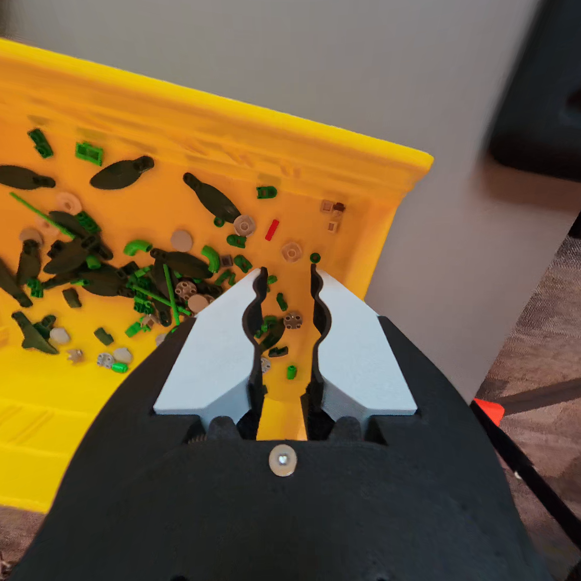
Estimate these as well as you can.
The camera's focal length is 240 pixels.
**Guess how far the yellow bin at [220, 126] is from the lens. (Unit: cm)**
7.8 cm

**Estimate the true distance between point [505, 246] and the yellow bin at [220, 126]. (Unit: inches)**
8.1 in

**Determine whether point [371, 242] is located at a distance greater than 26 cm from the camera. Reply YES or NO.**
NO

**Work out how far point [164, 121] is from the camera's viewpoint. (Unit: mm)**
87 mm

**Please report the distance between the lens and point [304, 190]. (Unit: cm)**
15.7 cm

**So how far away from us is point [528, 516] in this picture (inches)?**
52.7 in

